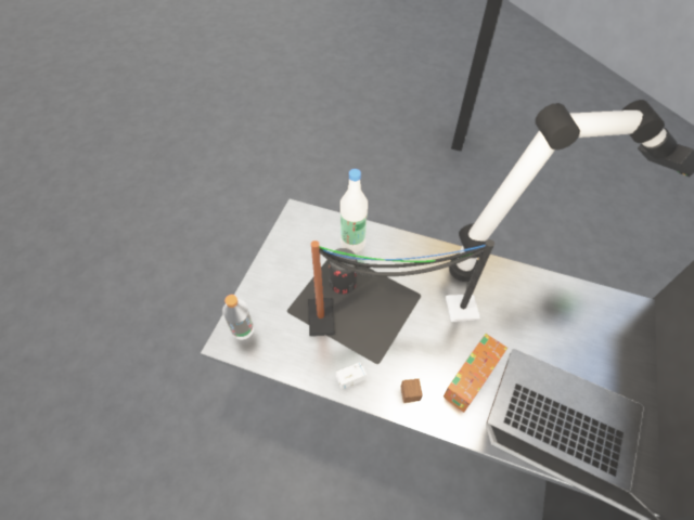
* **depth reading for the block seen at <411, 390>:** 115 centimeters
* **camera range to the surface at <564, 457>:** 109 centimeters
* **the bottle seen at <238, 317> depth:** 118 centimeters
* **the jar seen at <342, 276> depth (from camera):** 127 centimeters
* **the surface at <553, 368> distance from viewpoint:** 122 centimeters
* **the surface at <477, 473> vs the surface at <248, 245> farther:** the surface at <248, 245>
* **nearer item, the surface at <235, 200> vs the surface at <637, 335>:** the surface at <637, 335>
